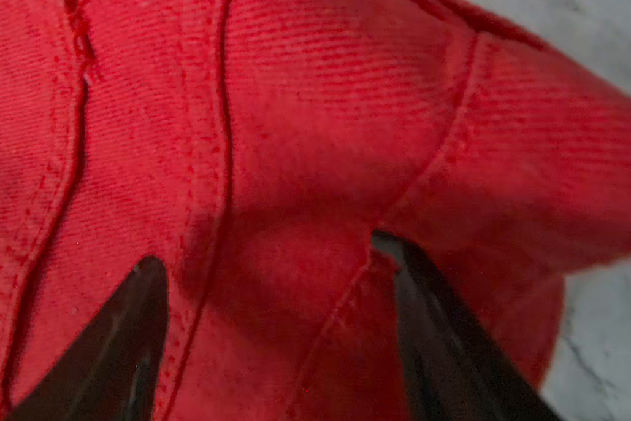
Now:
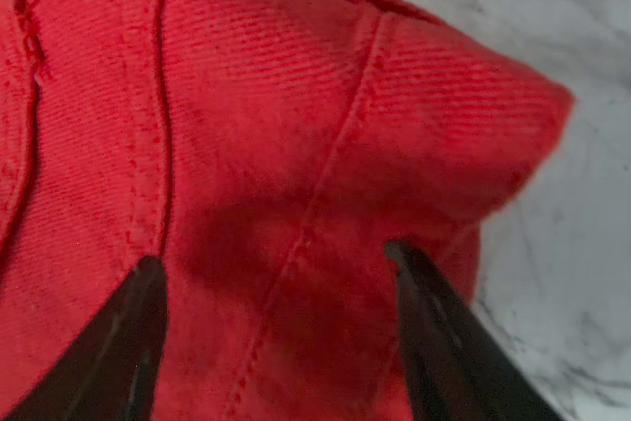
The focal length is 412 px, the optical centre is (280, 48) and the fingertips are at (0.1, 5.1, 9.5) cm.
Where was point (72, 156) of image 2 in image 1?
[121, 157]
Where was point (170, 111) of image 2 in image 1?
[231, 122]
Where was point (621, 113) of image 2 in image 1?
out of view
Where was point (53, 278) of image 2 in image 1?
[95, 282]
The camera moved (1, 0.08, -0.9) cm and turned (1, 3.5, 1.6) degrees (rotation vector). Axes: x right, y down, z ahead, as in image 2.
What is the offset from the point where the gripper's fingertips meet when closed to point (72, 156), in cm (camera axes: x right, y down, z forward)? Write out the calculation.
Match in image 1: (121, 157)
Lens distortion: small
Corrected for the turn = (121, 157) rotated by (-1, -3.5, -1.6) degrees = (94, 173)
Shift in x = 94 − 72 = 22 px
Pixels from centre = 94 − 280 = -186 px
Depth = (focal length × move right − pixels from centre × move ahead) ÷ shift = (412 × 1 − (-186) × (-0.9)) ÷ 22 = (412 − 167.4) ÷ 22 = 244.6 ÷ 22 = 11.1 cm
Right of the camera ≈ -5.6 cm
Down from the camera ≈ 2.7 cm
Offset = (right, down, depth) − fingertips = (-5.6, 2.7, 11.1) − (0.1, 5.1, 9.5) = (-5.7, -2.4, 1.6) cm
Between the fingers? no
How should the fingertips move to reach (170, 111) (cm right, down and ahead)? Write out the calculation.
Match in image 1: (231, 122)
Lens distortion: small
Corrected for the turn = (231, 122) rotated by (-1, -3.5, -1.6) degrees = (207, 132)
Shift in x = 207 − 170 = 37 px
Pixels from centre = 207 − 280 = -73 px
Depth = (focal length × move right − pixels from centre × move ahead) ÷ shift = (412 × 1 − (-73) × (-0.9)) ÷ 37 = (412 − 65.7) ÷ 37 = 346.3 ÷ 37 = 9.4 cm
Right of the camera = (x − centre x) × depth ÷ focal length = (170 − 280) × 9.4 ÷ 412 = -2.5 cm
Down from the camera = (y − centre y) × depth ÷ focal length = (111 − 48) × 9.4 ÷ 412 = 1.4 cm
Offset = (right, down, depth) − fingertips = (-2.5, 1.4, 9.4) − (0.1, 5.1, 9.5) = (-2.6, -3.7, -0.1) cm
Between the fingers? no
